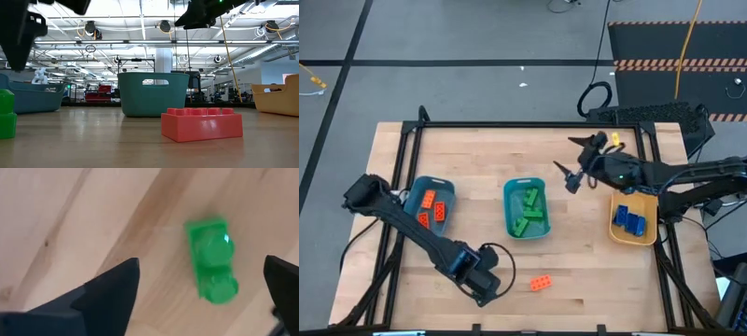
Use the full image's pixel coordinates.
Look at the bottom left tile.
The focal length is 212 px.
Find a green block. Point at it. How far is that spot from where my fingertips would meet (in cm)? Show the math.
Where the fingertips would meet: pixel (201, 267), depth ≈ 11.0 cm
Green block: pixel (212, 261), depth ≈ 15.7 cm
Forward = object depth − fingertip depth = 15.7 − 11.0 = 4.7 cm
Right of the fingertips ≈ 1.3 cm
Down from the fingertips ≈ 0.4 cm
Distance = √(forward² + right² + down²) = √(4.7² + 1.3² + 0.4²) = 4.9 cm
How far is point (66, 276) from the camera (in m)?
0.18
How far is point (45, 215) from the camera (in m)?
0.16
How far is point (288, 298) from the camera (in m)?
0.08
